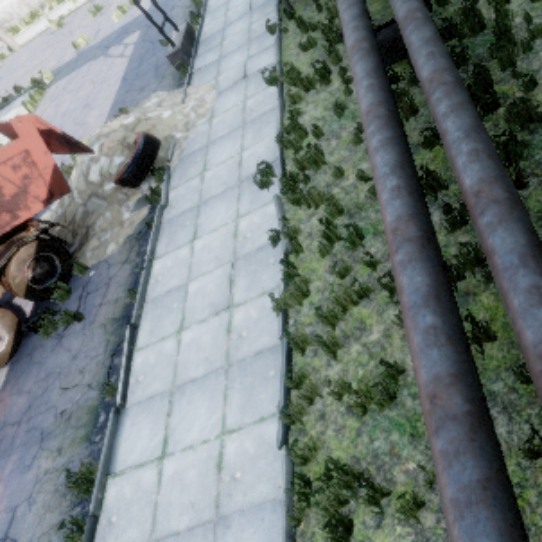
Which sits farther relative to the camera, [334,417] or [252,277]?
[252,277]

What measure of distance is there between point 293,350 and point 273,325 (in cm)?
93

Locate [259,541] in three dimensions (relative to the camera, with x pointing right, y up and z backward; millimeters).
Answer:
(-76, -2868, -7102)

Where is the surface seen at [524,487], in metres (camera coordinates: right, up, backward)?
(2.40, -1.97, -5.68)

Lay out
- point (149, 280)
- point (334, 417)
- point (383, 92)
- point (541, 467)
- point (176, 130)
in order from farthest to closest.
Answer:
point (176, 130) → point (149, 280) → point (383, 92) → point (334, 417) → point (541, 467)

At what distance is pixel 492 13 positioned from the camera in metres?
9.67

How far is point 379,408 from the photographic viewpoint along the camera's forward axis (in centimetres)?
693

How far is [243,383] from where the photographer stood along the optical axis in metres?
8.54

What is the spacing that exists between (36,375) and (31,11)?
32978mm

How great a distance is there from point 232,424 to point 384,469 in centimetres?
238

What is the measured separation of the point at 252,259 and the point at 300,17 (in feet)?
24.1

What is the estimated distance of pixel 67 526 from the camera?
358 inches

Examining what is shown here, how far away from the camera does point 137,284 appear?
454 inches

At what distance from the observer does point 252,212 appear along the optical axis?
10650 millimetres

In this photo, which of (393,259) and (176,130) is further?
(176,130)

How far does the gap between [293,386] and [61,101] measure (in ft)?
59.2

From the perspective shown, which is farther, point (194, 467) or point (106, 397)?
point (106, 397)

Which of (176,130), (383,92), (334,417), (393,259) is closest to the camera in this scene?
(393,259)

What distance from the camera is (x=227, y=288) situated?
9835 millimetres

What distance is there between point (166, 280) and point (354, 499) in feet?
18.6

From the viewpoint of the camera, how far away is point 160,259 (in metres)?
11.6

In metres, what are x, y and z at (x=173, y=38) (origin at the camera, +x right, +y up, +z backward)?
(-3.04, 7.21, -17.13)

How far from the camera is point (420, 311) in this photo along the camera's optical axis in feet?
18.9
